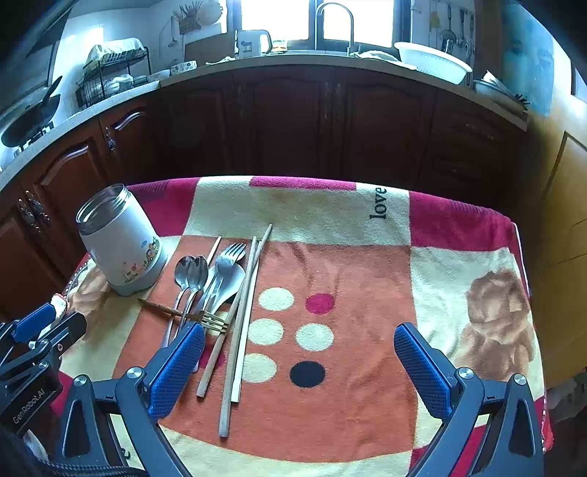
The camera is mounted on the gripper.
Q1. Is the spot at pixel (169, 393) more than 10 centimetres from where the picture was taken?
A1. no

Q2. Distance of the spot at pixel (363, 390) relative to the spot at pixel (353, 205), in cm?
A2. about 24.1 centimetres

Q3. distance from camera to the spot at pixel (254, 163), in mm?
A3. about 998 millimetres

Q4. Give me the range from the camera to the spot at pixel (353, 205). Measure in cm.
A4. about 31.2 centimetres

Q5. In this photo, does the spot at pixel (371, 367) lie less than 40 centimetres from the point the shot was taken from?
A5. yes

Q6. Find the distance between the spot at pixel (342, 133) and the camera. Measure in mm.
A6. about 812 millimetres

